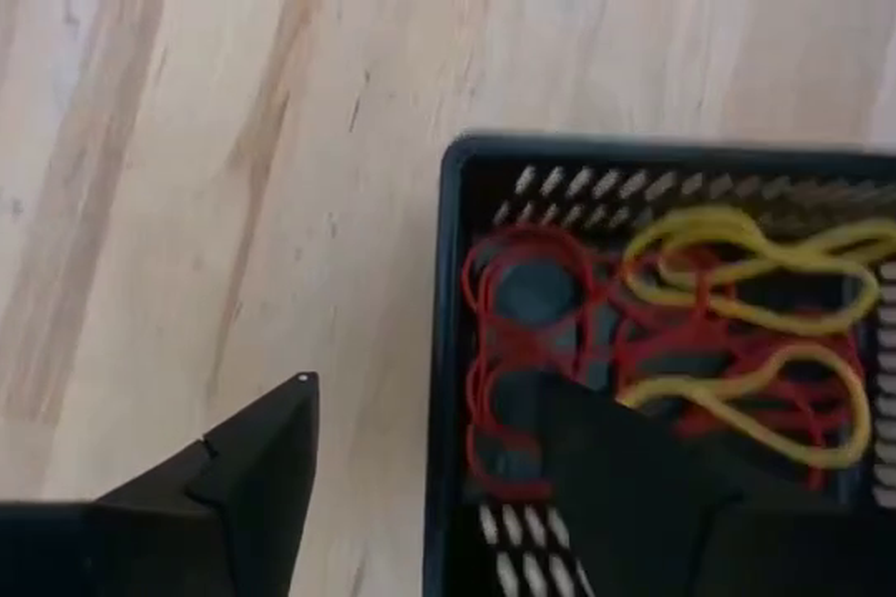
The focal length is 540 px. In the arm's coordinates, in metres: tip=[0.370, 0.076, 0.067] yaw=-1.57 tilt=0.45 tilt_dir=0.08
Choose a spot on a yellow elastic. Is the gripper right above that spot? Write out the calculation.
Yellow elastic: pixel (707, 392)
Where the gripper would land: (421, 388)
Gap right in the image ~ 0.089 m
Gap up in the image ~ -0.004 m
Image right, in the arm's axes = (cos(yaw), sin(yaw)) = (cos(-1.57), sin(-1.57)) = (0.001, -1.000)
Image up, in the arm's axes = (-sin(yaw), cos(yaw)) = (1.000, 0.001)
Move = gap right * image right + gap up * image up = 0.089 * (0.001, -1.000) + (-0.004) * (1.000, 0.001) = (-0.004, -0.089) m
Goal = tip + move = (0.370, 0.076) + (-0.004, -0.089) = (0.366, -0.013) m
Length of the move = sqrt((-0.004)**2 + (-0.089)**2) = 0.089 m
Lined up (within 0.02 m)? 0.089 >= 0.02, so no
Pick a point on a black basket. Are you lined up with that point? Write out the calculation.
Black basket: pixel (596, 188)
Where the gripper would land: (421, 388)
Gap right in the image ~ 0.045 m
Gap up in the image ~ 0.049 m
Image right, in the arm's axes = (cos(yaw), sin(yaw)) = (cos(-1.57), sin(-1.57)) = (0.001, -1.000)
Image up, in the arm's axes = (-sin(yaw), cos(yaw)) = (1.000, 0.001)
Move = gap right * image right + gap up * image up = 0.045 * (0.001, -1.000) + 0.049 * (1.000, 0.001) = (0.049, -0.045) m
Goal = tip + move = (0.370, 0.076) + (0.049, -0.045) = (0.419, 0.031) m
Length of the move = sqrt(0.049**2 + (-0.045)**2) = 0.067 m
Lined up (within 0.02 m)? 0.067 >= 0.02, so no
